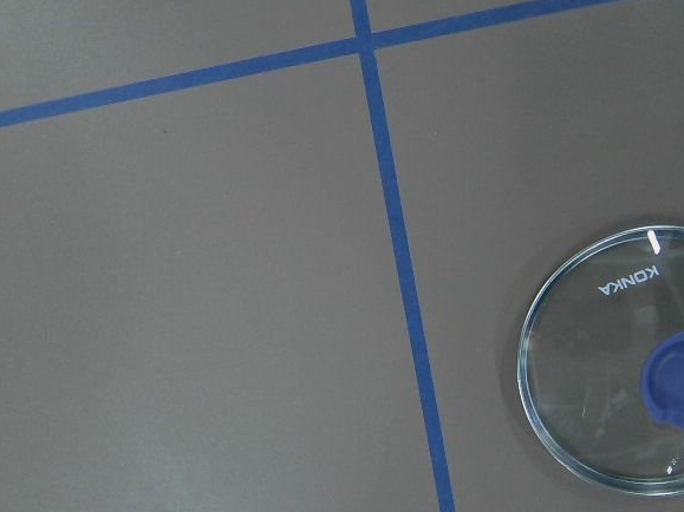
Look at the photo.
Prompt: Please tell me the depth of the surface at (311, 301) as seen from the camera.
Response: about 36.5 cm

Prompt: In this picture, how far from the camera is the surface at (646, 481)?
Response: about 35.3 cm

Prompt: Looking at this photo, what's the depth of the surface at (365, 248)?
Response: about 36.0 cm

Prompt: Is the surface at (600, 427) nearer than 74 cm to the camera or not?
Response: yes

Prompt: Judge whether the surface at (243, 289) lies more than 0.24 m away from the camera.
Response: yes

